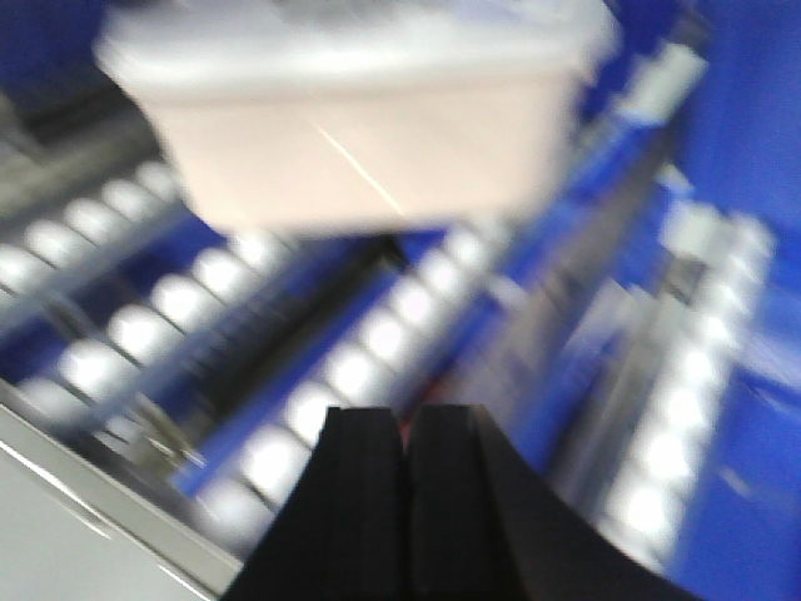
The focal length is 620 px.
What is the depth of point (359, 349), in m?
0.380
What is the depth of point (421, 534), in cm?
8.4
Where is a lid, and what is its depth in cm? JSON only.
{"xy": [265, 61], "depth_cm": 34.9}
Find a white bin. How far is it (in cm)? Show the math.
Position in the image: (327, 113)
Edge pixels: (149, 115), (571, 115)
Apparent span = 571 - 149 = 422 px
Actual span: about 26.6 cm
Distance from the camera = focal length * actual span / apparent span = 620 * 26.6 / 422 = 39.1 cm
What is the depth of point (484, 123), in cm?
38.8
